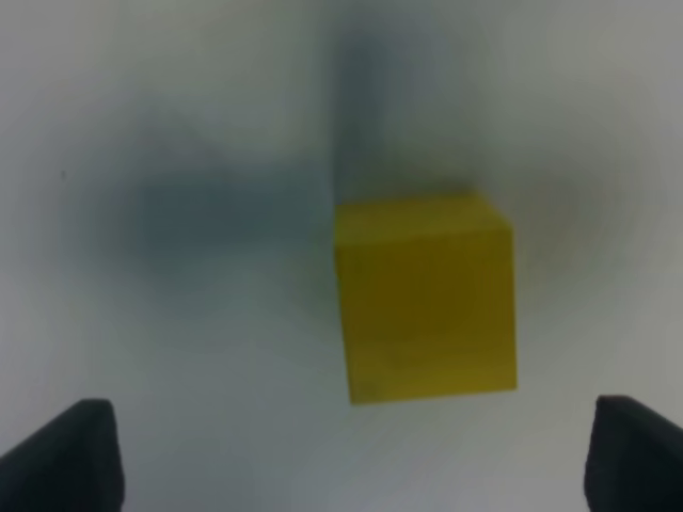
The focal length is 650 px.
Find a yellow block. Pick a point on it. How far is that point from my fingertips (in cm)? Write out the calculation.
Where the fingertips would meet: at (365, 417), depth ~ 12.4 cm
Yellow block: at (425, 272), depth ~ 14.7 cm
Ahead = object depth - fingertip depth = 14.7 - 12.4 = 2.3 cm
Right of the fingertips ~ 1.4 cm
Down from the fingertips ~ -2.7 cm
Straight-line distance = sqrt(ahead**2 + right**2 + down**2) = sqrt(2.3**2 + 1.4**2 + (-2.7)**2) = 3.8 cm
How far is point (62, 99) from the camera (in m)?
0.173
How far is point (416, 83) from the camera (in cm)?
17.1
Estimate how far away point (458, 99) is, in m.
0.172
